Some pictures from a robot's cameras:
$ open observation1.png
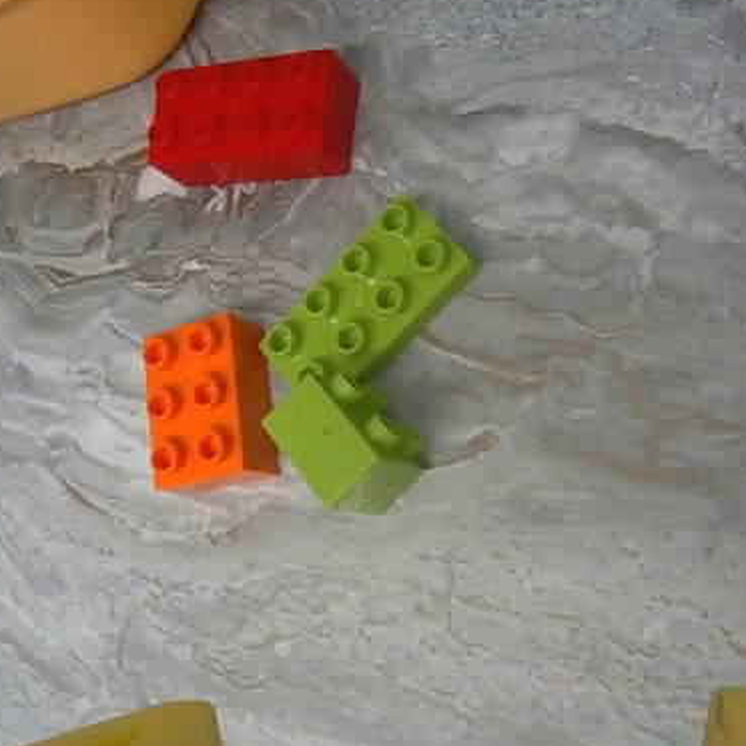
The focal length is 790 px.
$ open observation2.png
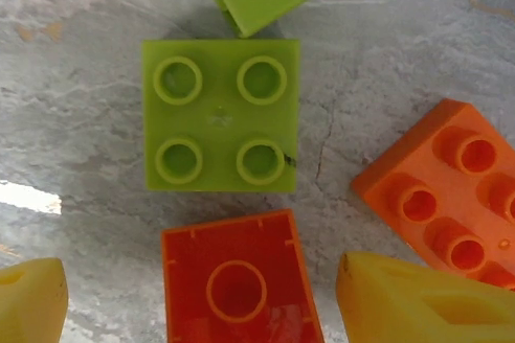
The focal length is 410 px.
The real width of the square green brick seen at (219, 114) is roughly 3.1 centimeters.
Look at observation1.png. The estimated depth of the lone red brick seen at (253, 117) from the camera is 23.2 centimeters.
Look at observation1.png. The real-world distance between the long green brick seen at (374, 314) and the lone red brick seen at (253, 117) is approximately 7.1 centimeters.
